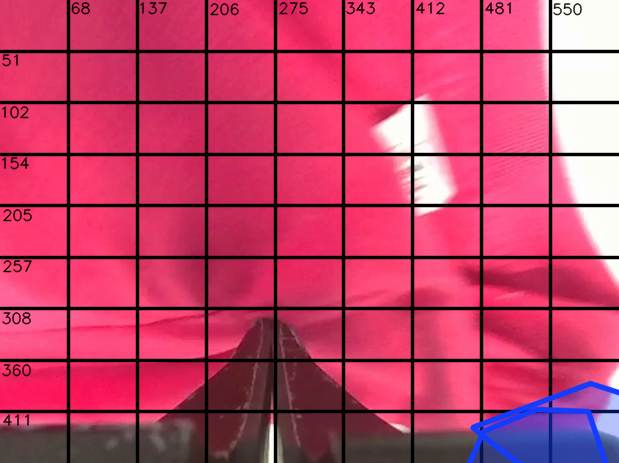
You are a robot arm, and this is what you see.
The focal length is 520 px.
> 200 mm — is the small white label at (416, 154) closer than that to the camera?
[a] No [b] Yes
[b] Yes
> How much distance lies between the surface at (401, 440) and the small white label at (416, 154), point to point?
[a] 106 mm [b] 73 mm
[a] 106 mm
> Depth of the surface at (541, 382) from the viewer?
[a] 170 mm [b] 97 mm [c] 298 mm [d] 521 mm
[a] 170 mm
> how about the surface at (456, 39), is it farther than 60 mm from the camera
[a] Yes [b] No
[a] Yes
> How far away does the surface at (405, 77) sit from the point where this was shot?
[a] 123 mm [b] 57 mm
[a] 123 mm
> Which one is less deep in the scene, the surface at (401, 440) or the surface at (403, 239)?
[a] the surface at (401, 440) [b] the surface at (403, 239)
[a] the surface at (401, 440)
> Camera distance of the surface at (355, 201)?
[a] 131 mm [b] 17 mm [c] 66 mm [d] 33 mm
[a] 131 mm
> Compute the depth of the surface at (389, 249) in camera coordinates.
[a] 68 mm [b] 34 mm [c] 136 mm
[c] 136 mm
